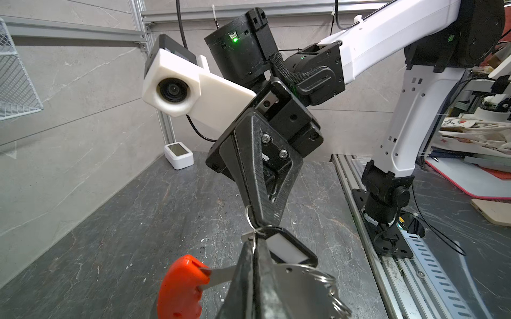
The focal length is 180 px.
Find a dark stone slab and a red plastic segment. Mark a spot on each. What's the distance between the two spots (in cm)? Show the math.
Dark stone slab: pixel (174, 214), depth ≈ 48.9 cm
Red plastic segment: pixel (178, 281), depth ≈ 10.0 cm
Offset in the image plane ≈ 20.0 cm
Depth offset = 48.9 − 10.0 = 38.9 cm
Straight-line distance = √(offset in the image plane² + depth offset²) = √(20.0² + 38.9²) = 43.7 cm
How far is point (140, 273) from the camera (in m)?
0.36
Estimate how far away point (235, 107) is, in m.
0.17
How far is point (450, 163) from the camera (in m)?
0.65
